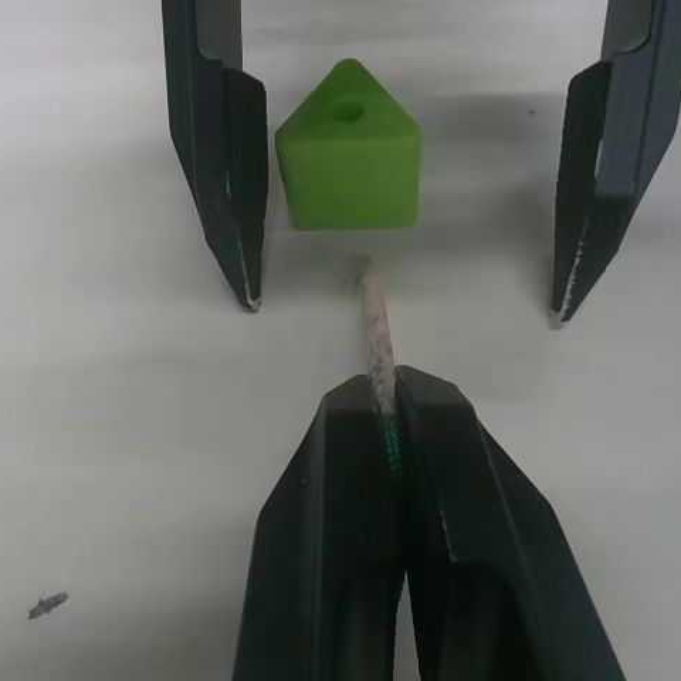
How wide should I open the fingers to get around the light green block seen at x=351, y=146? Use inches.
1.2 inches
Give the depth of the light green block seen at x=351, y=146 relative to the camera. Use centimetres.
11.9 centimetres
